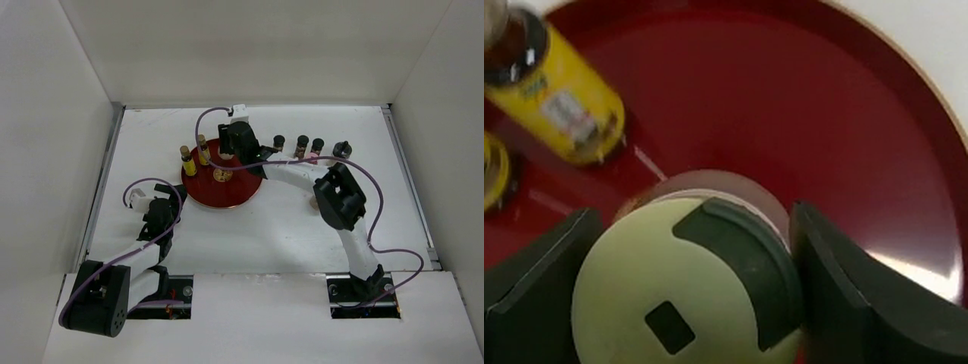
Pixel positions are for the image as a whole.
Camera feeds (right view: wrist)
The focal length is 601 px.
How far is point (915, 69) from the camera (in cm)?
28.7
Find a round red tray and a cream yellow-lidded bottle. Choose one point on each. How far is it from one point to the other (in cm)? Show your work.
Round red tray: pixel (865, 122), depth ≈ 30.8 cm
Cream yellow-lidded bottle: pixel (669, 343), depth ≈ 10.5 cm
Offset across the image ≈ 9.7 cm
Depth offset = 30.8 − 10.5 = 20.3 cm
Distance = √(offset across the image² + depth offset²) = √(9.7² + 20.3²) = 22.5 cm
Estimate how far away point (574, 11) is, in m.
0.336
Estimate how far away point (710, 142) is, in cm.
31.9
